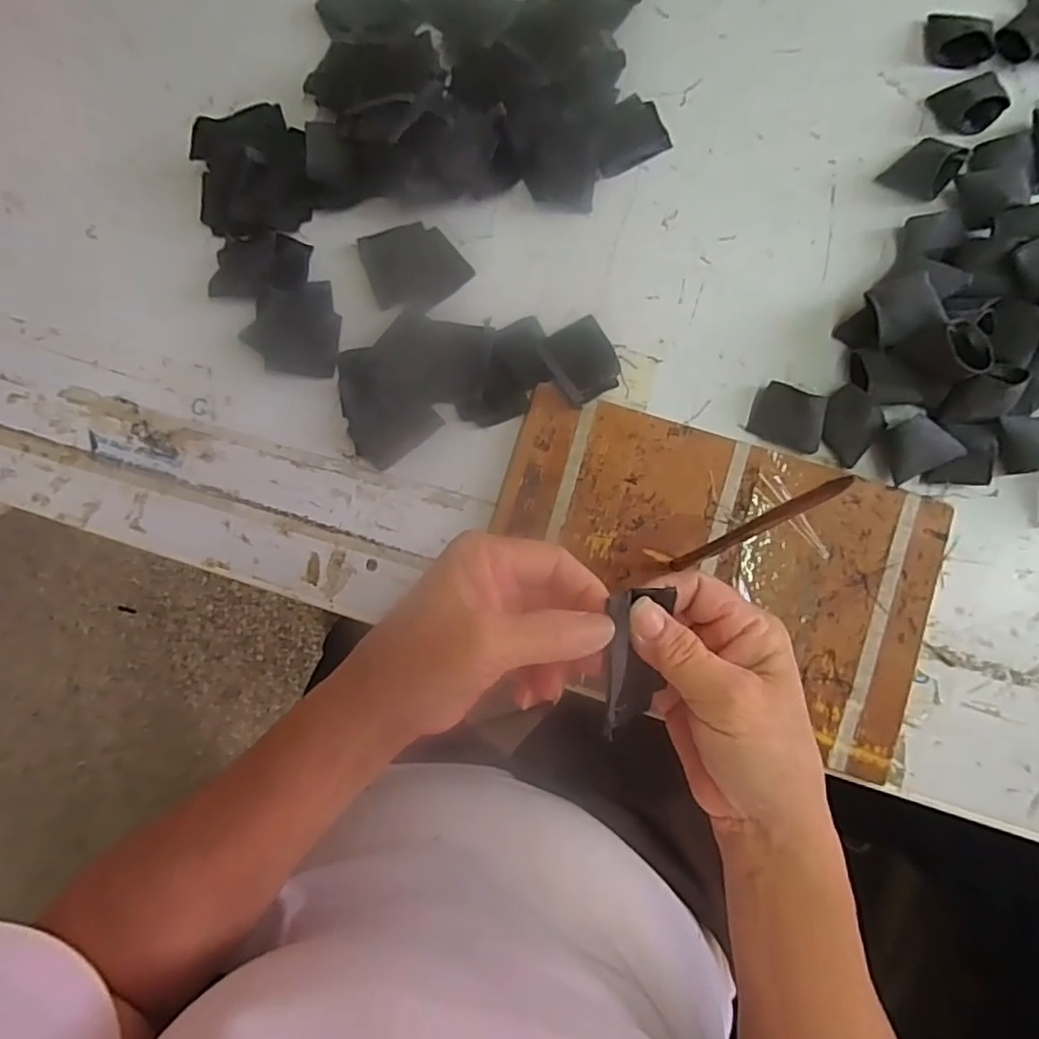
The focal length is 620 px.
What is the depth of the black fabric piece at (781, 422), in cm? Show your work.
Opposite edges: (751, 404), (823, 429)
Real span: about 4.8 cm
Span in the image = sqrt((823 - 751)^2 + (429 - 404)^2) = 76 px
Distance from the camera = focal length * real span / span in the image = 620 * 4.8 / 76 = 39.2 cm
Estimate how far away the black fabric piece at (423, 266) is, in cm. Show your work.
Opposite edges: (376, 302), (470, 265)
Real span: about 7.1 cm
Span in the image = sqrt((470 - 376)^2 + (302 - 265)^2) = 101 px
Distance from the camera = focal length * real span / span in the image = 620 * 7.1 / 101 = 43.6 cm
